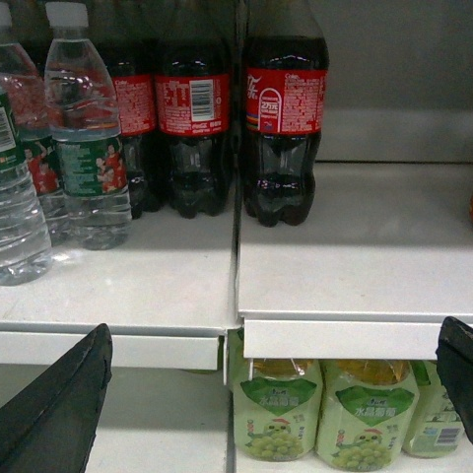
What's the distance from the claw tips to the paler red-capped jar at [286, 56]? Give it in centimetres. Just the number.
33.0

